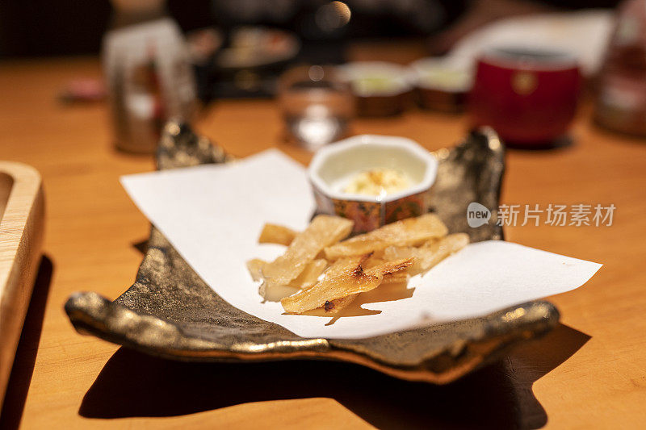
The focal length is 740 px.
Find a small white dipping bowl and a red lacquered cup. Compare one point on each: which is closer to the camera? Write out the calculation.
Small white dipping bowl: at (366, 159), depth ≈ 43.5 cm
Red lacquered cup: at (526, 94), depth ≈ 51.3 cm
Depths: 43.5 < 51.3
Closer: small white dipping bowl
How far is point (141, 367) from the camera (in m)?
0.32
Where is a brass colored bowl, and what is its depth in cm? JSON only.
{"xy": [246, 336], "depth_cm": 30.7}
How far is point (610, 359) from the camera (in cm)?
32.8
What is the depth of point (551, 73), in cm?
50.5
